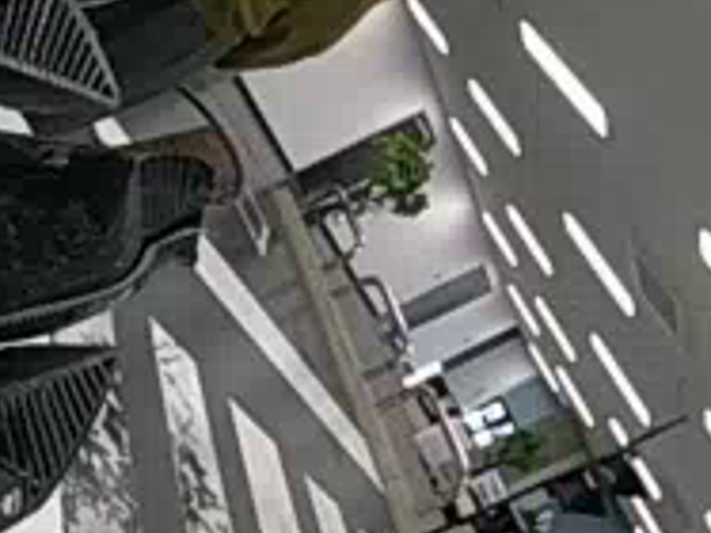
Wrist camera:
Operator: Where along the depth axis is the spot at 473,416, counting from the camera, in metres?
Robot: 7.649 metres.
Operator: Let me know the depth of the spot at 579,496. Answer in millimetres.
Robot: 6757 millimetres.
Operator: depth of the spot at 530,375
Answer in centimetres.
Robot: 762.5 centimetres.
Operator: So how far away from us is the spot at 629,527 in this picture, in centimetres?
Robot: 845.4 centimetres.
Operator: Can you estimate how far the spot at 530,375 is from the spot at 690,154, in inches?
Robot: 136.9 inches.
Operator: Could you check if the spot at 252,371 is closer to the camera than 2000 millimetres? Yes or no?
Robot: No.
